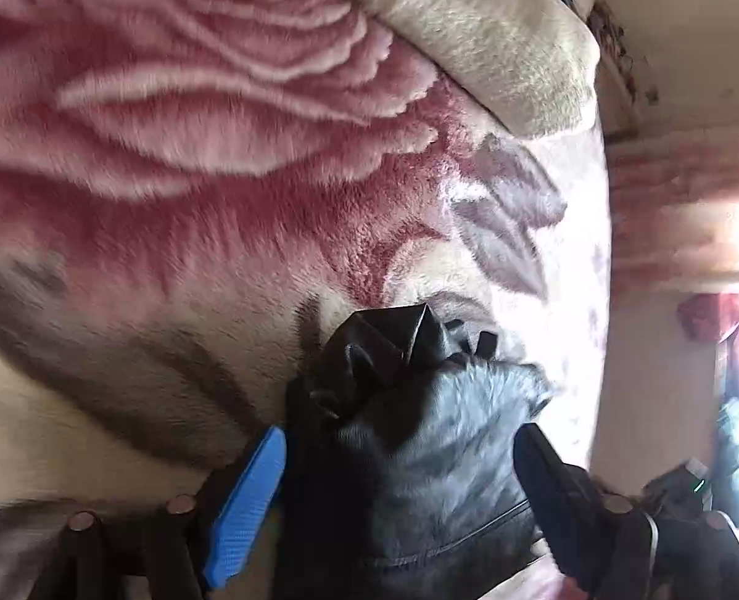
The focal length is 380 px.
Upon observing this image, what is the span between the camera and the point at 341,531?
6.43 inches

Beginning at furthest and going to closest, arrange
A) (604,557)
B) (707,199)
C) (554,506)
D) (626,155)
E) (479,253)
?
(626,155) → (707,199) → (479,253) → (554,506) → (604,557)

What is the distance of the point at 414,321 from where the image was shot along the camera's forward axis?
0.183 meters

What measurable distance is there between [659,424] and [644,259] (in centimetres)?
67.2

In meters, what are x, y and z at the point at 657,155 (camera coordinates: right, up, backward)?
(1.283, 0.689, -1.259)

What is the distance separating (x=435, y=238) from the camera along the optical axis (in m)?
0.281

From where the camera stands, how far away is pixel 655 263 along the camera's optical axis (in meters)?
1.197

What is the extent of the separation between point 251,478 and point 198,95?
187mm

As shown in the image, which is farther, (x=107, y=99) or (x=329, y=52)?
(x=329, y=52)

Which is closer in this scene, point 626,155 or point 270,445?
point 270,445

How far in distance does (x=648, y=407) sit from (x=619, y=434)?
0.158 m

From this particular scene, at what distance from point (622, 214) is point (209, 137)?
67.14 inches

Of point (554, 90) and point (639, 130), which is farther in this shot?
point (639, 130)

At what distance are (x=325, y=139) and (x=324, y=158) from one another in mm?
13

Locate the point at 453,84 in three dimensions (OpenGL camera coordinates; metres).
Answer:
(0.073, 0.199, -0.302)

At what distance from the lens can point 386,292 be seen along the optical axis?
25.0 centimetres

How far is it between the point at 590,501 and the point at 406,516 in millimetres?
129

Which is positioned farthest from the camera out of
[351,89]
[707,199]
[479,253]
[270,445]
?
[707,199]

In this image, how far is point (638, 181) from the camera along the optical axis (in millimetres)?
1314

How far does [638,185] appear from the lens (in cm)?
131.2

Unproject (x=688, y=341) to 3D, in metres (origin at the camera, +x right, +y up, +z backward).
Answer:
(1.186, -0.135, -1.038)

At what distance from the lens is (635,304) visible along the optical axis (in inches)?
46.35

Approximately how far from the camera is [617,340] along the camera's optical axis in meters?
1.316
